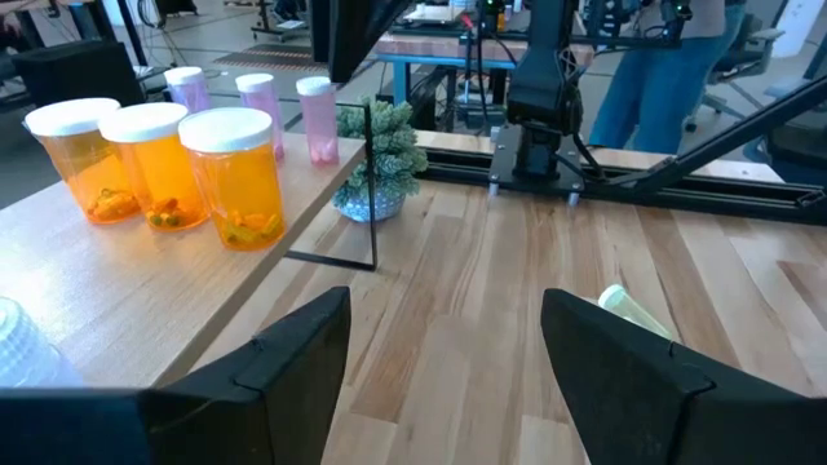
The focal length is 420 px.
Taking the pink bottle located at (317, 91) as the fixed target, in which direction, right or left, must the white cap located at (67, 118) travel within the frame?
=> Right.
Which vertical direction in the image takes the gripper toward the white cap located at (67, 118), down or up?
=> Up.
